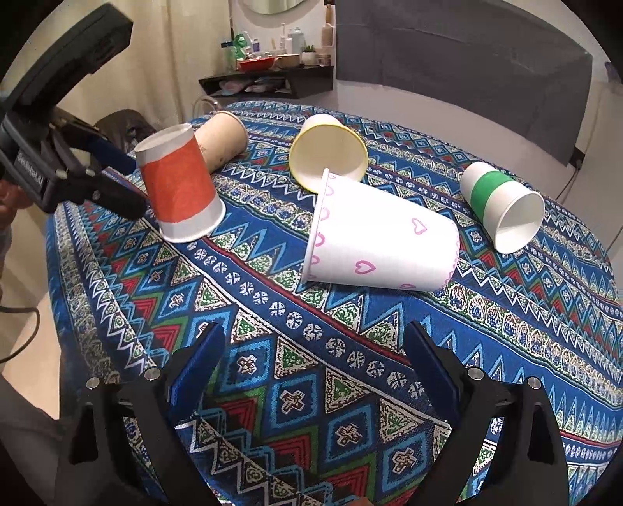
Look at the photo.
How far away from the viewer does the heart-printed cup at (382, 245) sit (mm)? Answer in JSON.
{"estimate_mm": 122}
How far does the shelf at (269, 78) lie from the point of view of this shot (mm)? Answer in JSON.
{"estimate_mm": 858}
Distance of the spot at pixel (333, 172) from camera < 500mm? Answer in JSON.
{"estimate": true}
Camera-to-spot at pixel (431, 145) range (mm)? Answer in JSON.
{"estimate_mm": 347}
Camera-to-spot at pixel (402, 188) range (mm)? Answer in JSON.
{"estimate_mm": 249}
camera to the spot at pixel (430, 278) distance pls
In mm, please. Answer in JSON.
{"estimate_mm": 131}
